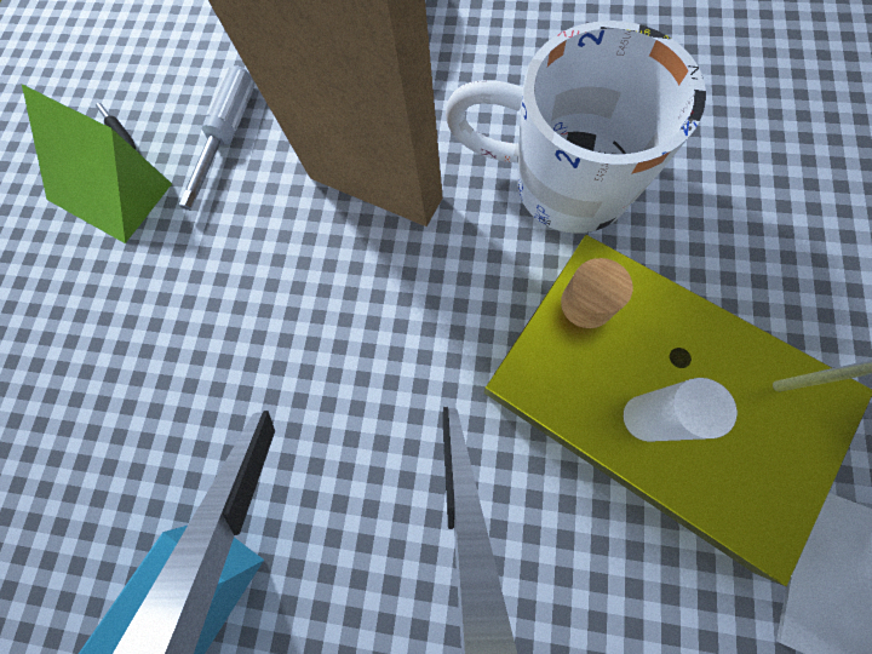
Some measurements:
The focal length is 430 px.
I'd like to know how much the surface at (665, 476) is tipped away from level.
0 deg
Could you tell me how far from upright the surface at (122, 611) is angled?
90 deg
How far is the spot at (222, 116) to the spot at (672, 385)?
0.281 m
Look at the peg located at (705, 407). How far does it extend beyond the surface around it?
0.049 m
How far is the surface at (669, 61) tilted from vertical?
2 deg
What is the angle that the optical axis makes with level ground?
73 deg
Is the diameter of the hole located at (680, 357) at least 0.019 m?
no
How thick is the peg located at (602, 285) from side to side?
0.025 m
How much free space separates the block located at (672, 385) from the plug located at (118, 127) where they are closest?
0.267 m
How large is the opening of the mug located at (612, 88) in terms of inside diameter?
0.067 m
